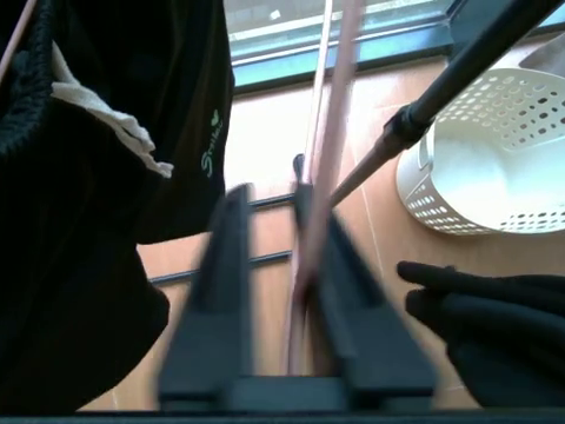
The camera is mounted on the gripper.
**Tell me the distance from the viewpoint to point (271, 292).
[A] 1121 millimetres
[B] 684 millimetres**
[A] 1121 millimetres

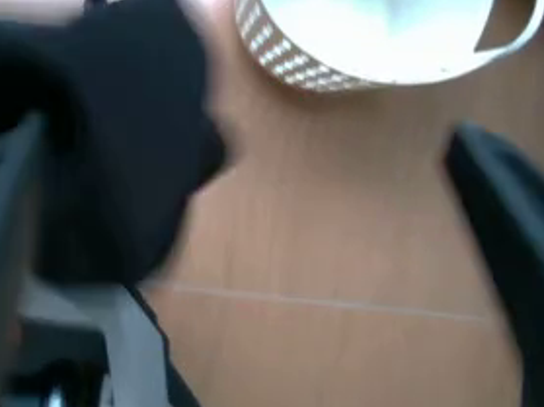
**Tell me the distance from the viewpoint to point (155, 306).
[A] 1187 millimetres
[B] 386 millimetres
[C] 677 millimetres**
[A] 1187 millimetres

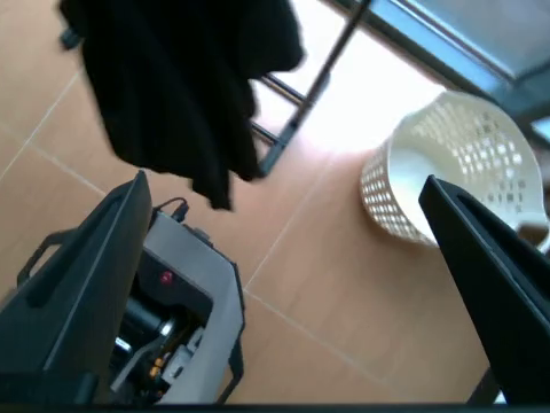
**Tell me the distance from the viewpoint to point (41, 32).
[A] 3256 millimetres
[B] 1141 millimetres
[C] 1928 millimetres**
[B] 1141 millimetres

